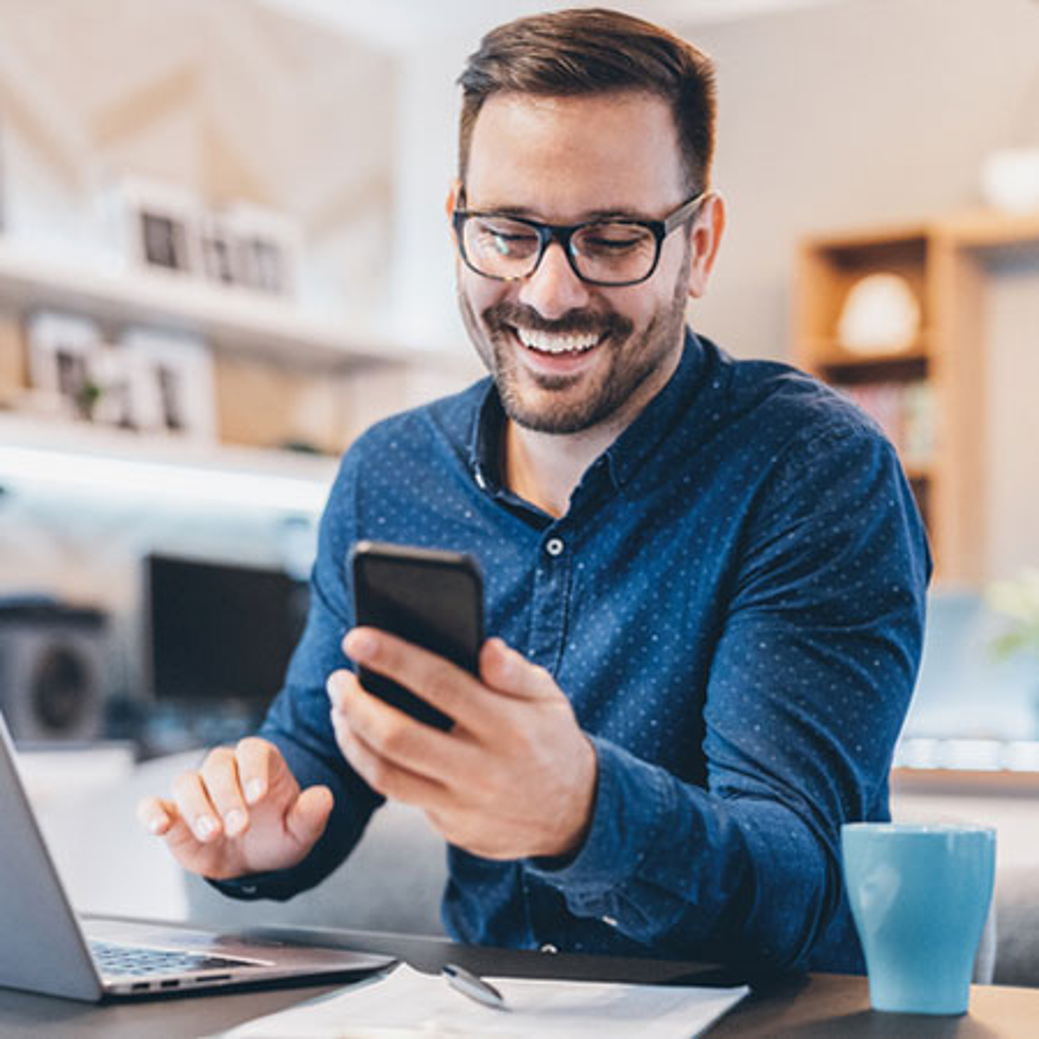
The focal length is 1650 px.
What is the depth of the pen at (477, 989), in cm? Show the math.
Opposite edges: (441, 971), (506, 1004)
Actual size across the view ≈ 3.9 cm
Size in pixels = √((506 - 441)² + (1004 - 971)²) = 73 px
Depth = focal length × actual size / size in pixels = 1650 × 3.9 / 73 = 88.2 cm
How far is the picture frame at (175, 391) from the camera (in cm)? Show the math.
Opposite edges: (169, 334), (169, 434)
Actual size across the view ≈ 25.1 cm
Size in pixels = 434 - 334 = 100 px
Depth = focal length × actual size / size in pixels = 1650 × 25.1 / 100 = 414.1 cm
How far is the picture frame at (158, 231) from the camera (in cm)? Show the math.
Opposite edges: (159, 183), (159, 270)
Actual size across the view ≈ 21.6 cm
Size in pixels = 270 - 183 = 87 px
Depth = focal length × actual size / size in pixels = 1650 × 21.6 / 87 = 409.7 cm
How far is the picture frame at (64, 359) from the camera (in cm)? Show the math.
Opposite edges: (64, 315), (64, 415)
Actual size across the view ≈ 23.8 cm
Size in pixels = 415 - 315 = 100 px
Depth = focal length × actual size / size in pixels = 1650 × 23.8 / 100 = 392.7 cm
